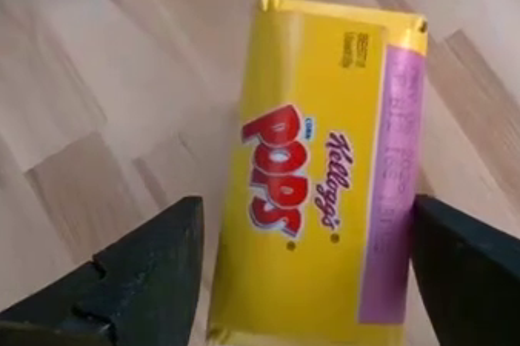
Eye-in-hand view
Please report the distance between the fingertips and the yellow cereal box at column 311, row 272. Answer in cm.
1.6cm.

